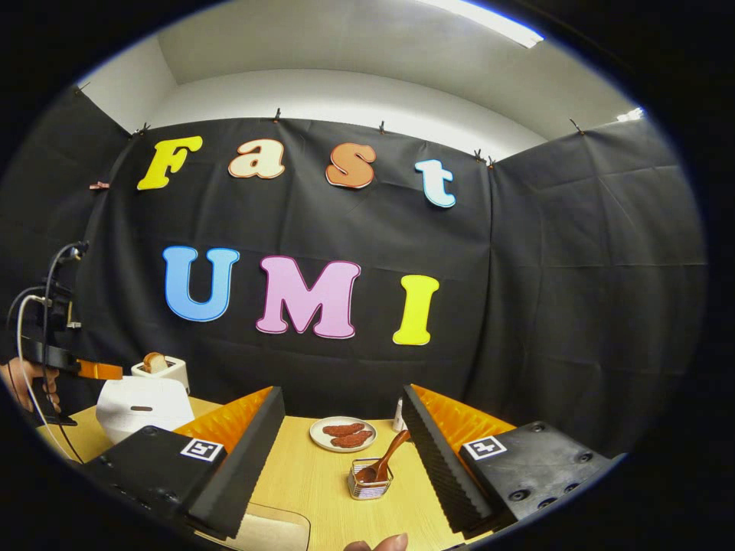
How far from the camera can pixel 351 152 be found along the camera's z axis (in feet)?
3.067

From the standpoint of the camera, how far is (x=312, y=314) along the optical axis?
838 mm

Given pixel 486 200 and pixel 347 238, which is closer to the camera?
pixel 347 238

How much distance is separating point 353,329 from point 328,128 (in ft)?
3.266

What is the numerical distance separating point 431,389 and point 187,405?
92.2cm

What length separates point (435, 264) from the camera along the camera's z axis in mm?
986

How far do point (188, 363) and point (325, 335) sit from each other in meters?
0.560

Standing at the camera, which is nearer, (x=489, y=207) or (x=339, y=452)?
(x=339, y=452)

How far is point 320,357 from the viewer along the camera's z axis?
82.7 cm

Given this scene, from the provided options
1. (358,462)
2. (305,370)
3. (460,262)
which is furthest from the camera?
(460,262)

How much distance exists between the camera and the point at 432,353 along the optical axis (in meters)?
0.948

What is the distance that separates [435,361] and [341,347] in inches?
16.16

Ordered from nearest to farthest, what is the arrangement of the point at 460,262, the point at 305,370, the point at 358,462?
the point at 358,462, the point at 305,370, the point at 460,262

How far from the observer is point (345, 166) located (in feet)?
3.020

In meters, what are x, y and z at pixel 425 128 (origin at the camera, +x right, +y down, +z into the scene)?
(0.345, -0.921, 1.100)

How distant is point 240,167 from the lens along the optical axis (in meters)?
0.800

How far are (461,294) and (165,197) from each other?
1.352m

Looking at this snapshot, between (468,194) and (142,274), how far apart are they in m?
1.524

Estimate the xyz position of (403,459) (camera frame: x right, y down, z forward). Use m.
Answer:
(0.115, 0.557, 0.470)

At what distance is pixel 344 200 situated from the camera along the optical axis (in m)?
0.907

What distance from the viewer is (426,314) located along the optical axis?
3.130ft

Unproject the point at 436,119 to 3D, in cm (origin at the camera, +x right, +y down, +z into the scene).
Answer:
(44.7, -106.0, 114.1)

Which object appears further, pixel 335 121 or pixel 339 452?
pixel 335 121
